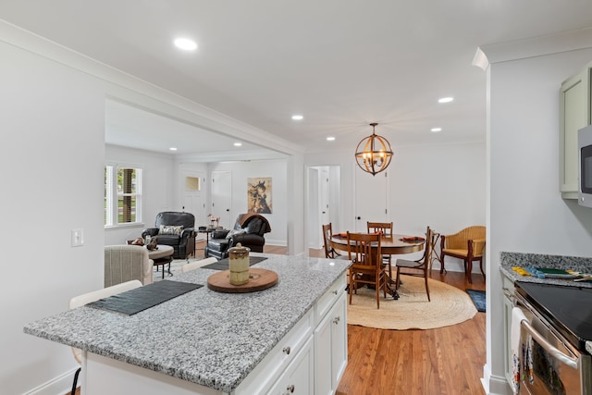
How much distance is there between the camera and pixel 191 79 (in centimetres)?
263

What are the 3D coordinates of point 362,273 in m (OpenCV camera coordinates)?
(0.85, 0.98, 3.85)

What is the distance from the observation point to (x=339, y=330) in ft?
7.10

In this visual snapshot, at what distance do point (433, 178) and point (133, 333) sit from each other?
581 centimetres

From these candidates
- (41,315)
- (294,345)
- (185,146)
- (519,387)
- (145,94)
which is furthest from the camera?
(185,146)

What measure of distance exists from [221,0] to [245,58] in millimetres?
683

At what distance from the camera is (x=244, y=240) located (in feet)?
18.3

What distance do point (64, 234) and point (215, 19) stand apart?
71.6 inches

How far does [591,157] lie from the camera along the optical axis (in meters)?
1.56

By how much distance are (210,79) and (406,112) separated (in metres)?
2.35

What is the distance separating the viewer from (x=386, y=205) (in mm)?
6184

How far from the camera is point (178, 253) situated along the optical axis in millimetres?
6344

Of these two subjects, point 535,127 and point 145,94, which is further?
point 145,94

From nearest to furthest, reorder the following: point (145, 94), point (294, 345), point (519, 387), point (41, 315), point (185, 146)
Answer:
point (294, 345) < point (519, 387) < point (41, 315) < point (145, 94) < point (185, 146)

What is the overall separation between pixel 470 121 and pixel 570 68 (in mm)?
2271

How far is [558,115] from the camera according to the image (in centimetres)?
199

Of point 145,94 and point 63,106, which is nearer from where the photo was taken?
point 63,106

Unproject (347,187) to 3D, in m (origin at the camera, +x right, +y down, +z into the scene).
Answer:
(1.12, -0.22, 6.49)

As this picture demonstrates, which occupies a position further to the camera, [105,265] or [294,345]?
[105,265]

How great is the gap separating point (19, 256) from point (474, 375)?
3.39 m

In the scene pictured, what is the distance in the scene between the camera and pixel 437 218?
5.81 metres

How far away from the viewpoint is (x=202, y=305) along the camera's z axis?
56.6 inches

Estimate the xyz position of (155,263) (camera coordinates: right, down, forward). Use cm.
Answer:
(-222, 104, 473)
